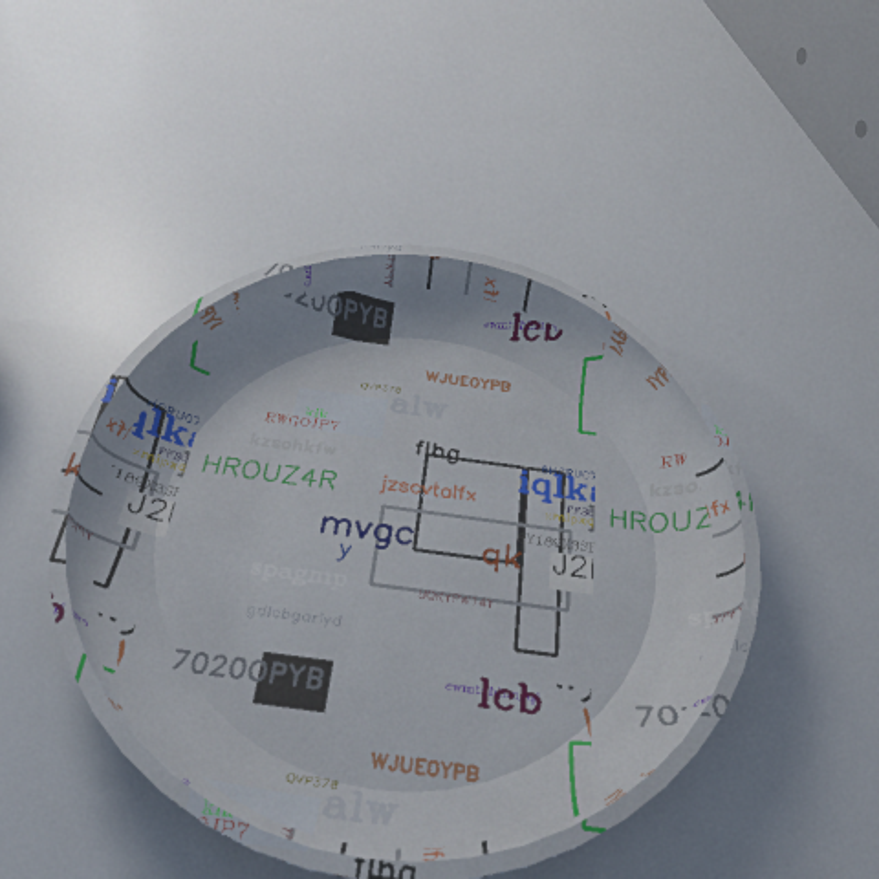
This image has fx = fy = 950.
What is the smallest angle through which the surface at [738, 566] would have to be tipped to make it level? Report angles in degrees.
73
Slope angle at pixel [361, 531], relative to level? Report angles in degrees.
0
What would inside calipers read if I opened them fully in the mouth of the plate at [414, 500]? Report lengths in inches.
7.7
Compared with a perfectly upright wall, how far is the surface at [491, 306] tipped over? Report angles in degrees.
50
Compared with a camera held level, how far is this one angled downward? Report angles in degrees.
57
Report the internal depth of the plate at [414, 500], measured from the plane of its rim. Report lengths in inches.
0.8
